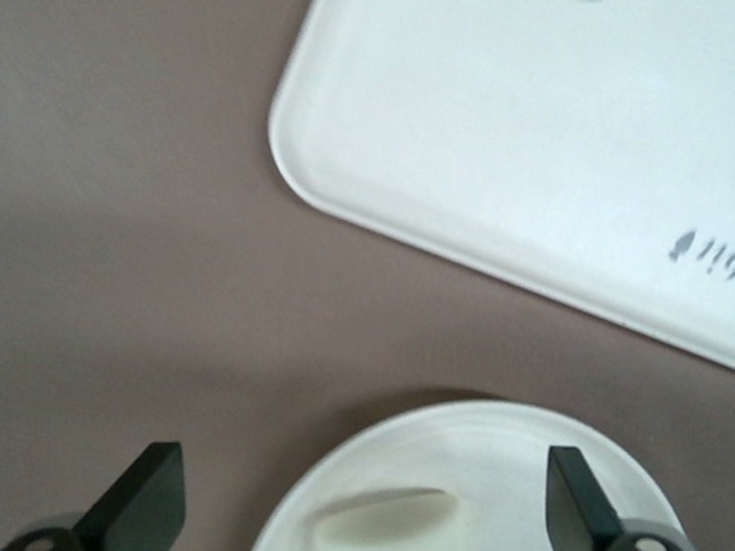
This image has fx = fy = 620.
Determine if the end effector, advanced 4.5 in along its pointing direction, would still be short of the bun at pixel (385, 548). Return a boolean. False
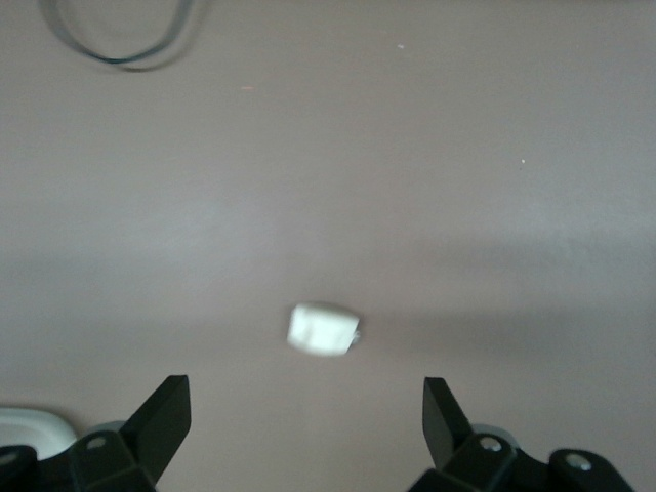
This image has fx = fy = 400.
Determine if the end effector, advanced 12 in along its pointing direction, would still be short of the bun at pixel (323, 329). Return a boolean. False
